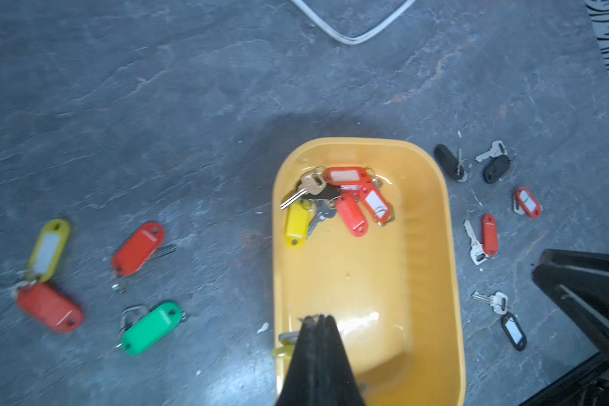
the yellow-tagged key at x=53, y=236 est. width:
2.2cm
